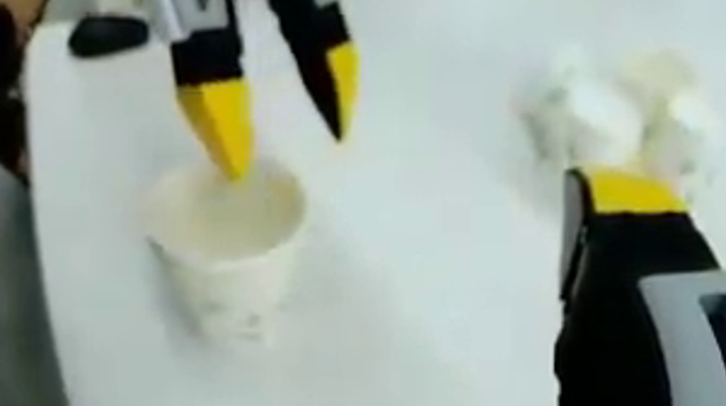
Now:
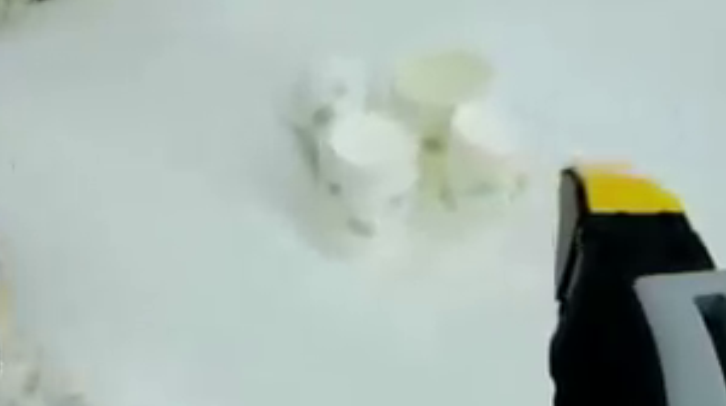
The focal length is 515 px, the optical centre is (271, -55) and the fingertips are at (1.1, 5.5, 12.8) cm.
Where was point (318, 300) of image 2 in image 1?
[536, 256]
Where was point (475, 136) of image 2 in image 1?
[689, 123]
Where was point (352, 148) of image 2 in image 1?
[592, 112]
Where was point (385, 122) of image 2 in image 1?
[619, 98]
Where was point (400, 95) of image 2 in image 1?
[626, 83]
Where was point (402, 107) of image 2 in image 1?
[627, 94]
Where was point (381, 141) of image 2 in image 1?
[616, 111]
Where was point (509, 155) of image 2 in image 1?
[712, 140]
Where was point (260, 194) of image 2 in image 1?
[487, 167]
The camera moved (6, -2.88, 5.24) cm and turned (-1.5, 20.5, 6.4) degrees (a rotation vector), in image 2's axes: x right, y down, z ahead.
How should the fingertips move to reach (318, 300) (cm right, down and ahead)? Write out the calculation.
Same point in image 1: (536, 256)
Lens distortion: noticeable, but triangulation still works here
Without the rotation = (536, 256) rotated by (1.5, -20.5, -6.4) degrees = (357, 186)
Parallax in y = 186 - 300 = -114 px
Pixels from centre = 186 - (-55) = 241 px
Depth = (focal length · move down - pixels from centre · move ahead) / parallax = (515 · (-2.88) - 241 · 5.24) / (-114) = (-1483.2 - 1262.84) / (-114) = -2746.04 / (-114) = 24.1 cm
Right of the camera ≈ 2.6 cm
Down from the camera ≈ 20.3 cm
Offset = (right, down, depth) - fingertips = (2.6, 20.3, 24.1) - (1.1, 5.5, 12.8) = (1.5, 14.8, 11.3) cm
Between the fingers? no
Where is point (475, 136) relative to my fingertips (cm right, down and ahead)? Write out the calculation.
Same point in image 1: (689, 123)
Lens distortion: too large to triangulate
Depth by eye ≈ 26.1 cm
Right of the camera ≈ 11.5 cm
Down from the camera ≈ 10.9 cm
Offset = (right, down, depth) - fingertips = (11.5, 10.9, 26.1) - (1.1, 5.5, 12.8) = (10.4, 5.4, 13.3) cm
Between the fingers? no
